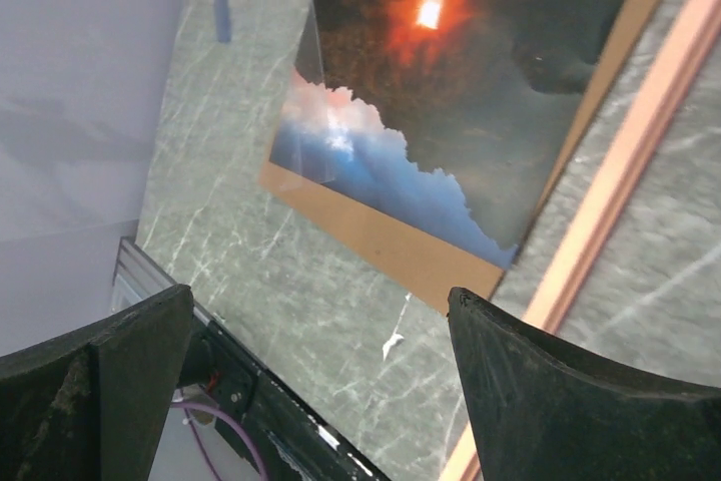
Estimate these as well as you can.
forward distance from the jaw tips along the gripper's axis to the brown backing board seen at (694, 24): 18.0 centimeters
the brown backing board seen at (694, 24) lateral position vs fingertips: right: 21.8 centimeters
